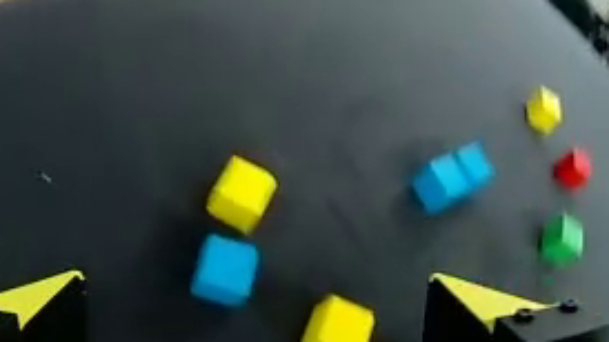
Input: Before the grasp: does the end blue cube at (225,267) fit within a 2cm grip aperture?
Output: no
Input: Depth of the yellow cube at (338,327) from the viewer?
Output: 25.0cm
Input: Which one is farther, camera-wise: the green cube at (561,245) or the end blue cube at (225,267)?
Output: the green cube
